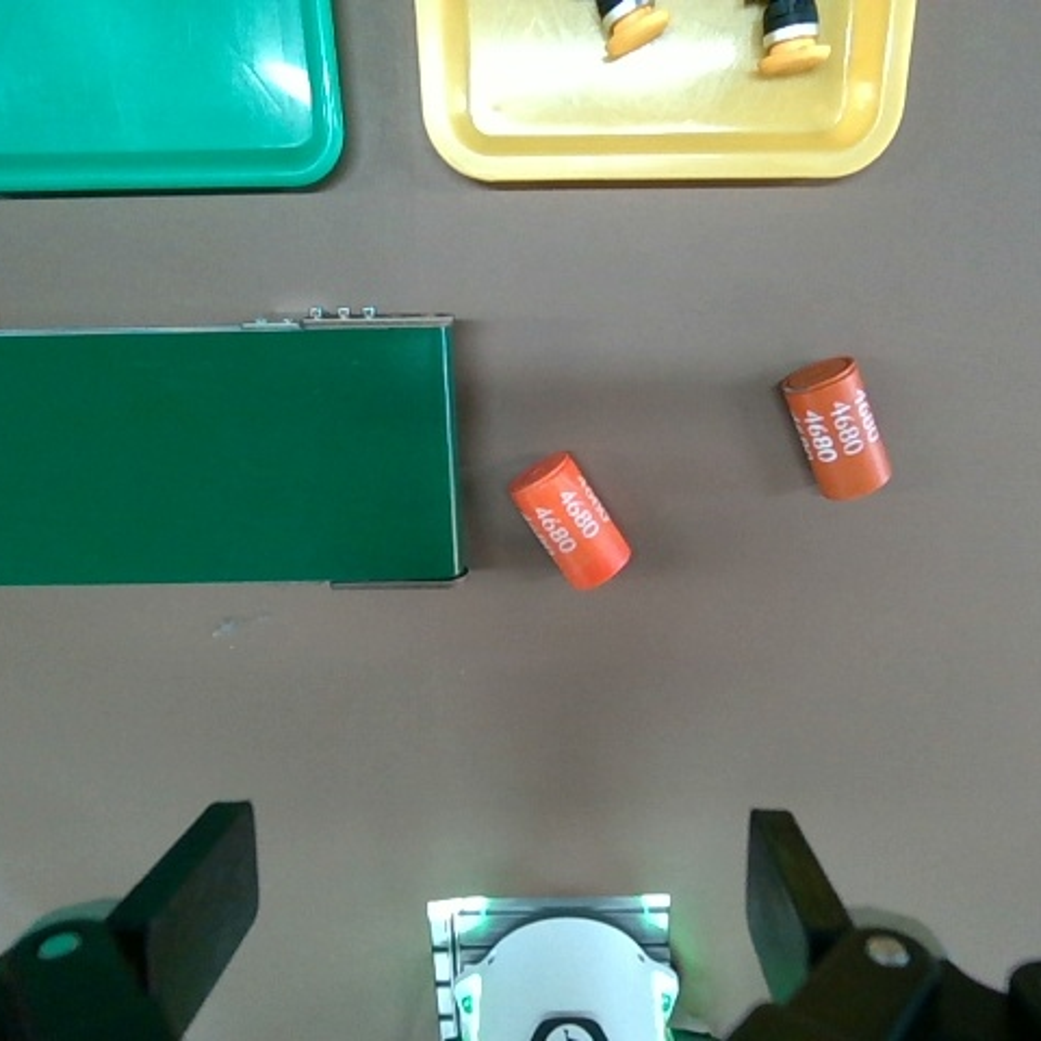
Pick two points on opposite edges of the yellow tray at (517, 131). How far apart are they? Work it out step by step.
True span: about 26.6 cm
Edges: (421, 92), (905, 92)
Span in the image = 905 - 421 = 484 px
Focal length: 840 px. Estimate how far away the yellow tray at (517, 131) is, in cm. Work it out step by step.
Depth = focal length * true span / span in the image = 840 * 26.6 / 484 = 46.2 cm
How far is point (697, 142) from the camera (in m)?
0.481
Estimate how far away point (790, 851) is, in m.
0.130
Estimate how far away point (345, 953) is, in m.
0.708
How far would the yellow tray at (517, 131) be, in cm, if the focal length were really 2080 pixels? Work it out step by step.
Depth = focal length * true span / span in the image = 2080 * 26.6 / 484 = 114.3 cm
